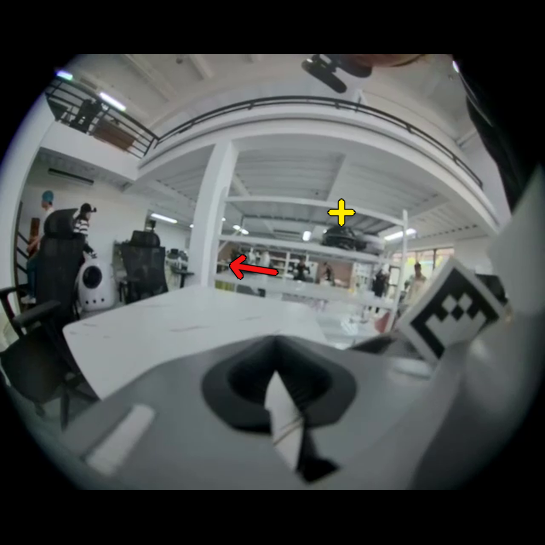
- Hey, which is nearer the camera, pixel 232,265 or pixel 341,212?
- pixel 341,212
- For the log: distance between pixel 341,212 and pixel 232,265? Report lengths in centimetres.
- about 140.8 cm
